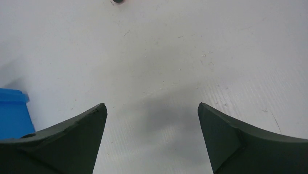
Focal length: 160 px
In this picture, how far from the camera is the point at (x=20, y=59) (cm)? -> 31.2 centimetres.
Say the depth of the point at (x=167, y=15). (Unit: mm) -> 250 millimetres.
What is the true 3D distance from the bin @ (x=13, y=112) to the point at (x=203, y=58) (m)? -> 0.323 metres.
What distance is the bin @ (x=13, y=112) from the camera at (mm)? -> 262 millimetres.
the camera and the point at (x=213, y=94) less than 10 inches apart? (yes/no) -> Yes.
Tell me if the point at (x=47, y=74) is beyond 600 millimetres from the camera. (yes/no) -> No.
